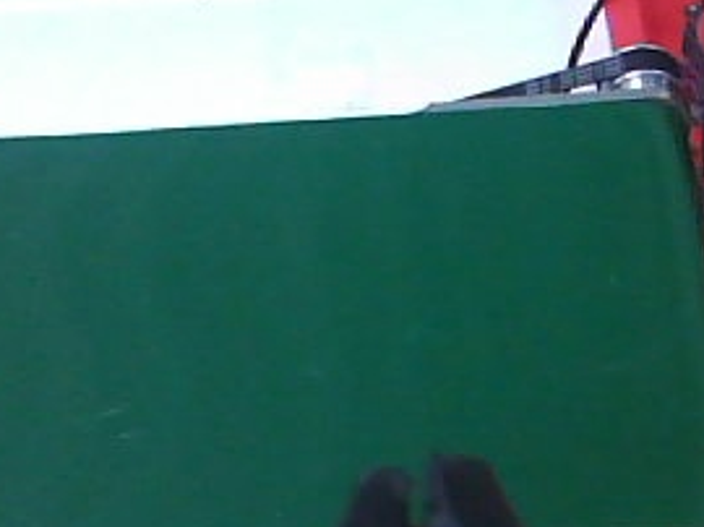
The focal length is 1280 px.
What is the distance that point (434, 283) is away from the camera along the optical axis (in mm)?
343

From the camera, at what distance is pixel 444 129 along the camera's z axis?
381 millimetres

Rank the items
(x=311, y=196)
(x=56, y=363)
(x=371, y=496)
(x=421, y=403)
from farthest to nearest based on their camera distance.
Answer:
(x=311, y=196)
(x=56, y=363)
(x=421, y=403)
(x=371, y=496)

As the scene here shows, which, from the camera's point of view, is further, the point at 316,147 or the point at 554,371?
the point at 316,147

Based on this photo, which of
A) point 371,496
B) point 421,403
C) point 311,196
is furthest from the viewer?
point 311,196

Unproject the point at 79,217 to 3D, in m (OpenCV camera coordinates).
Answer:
(-0.078, -0.013, 0.375)

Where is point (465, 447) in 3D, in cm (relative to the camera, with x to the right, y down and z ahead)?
(2.7, 4.4, 30.5)

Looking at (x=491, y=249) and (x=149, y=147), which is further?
(x=149, y=147)

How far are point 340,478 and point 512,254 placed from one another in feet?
0.267

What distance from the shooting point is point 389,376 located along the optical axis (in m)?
0.323

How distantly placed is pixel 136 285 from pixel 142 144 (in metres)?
0.057

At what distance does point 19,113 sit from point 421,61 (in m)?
0.164

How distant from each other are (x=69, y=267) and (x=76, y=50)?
21.5cm

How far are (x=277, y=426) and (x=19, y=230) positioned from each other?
0.353 feet

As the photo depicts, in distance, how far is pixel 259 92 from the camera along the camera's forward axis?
0.520 metres

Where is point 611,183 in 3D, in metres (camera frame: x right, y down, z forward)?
(0.073, -0.022, 0.359)

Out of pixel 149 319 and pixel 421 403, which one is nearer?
pixel 421 403

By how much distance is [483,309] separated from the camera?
334 mm

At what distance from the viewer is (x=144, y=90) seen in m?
0.529

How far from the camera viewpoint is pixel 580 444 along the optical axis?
0.989 feet

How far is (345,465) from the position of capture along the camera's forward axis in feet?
1.005

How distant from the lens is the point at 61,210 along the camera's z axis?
377 millimetres

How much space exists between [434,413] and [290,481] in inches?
1.51
